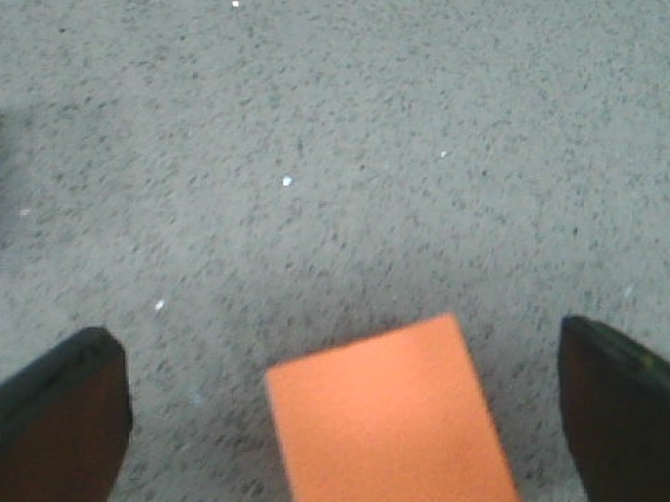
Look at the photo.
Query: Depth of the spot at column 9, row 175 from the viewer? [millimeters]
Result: The camera is separated from the spot at column 9, row 175 by 289 millimeters.
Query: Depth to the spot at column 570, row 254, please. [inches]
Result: Seen from the camera, the spot at column 570, row 254 lies at a depth of 11.4 inches.
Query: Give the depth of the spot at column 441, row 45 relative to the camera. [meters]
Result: In camera coordinates, the spot at column 441, row 45 has a depth of 0.331 meters.
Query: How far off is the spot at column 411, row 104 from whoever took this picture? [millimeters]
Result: Relative to the camera, the spot at column 411, row 104 sits at a depth of 316 millimeters.
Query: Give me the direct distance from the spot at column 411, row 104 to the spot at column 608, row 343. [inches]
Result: The estimated distance from the spot at column 608, row 343 to the spot at column 411, row 104 is 9.2 inches.
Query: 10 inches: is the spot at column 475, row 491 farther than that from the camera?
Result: no
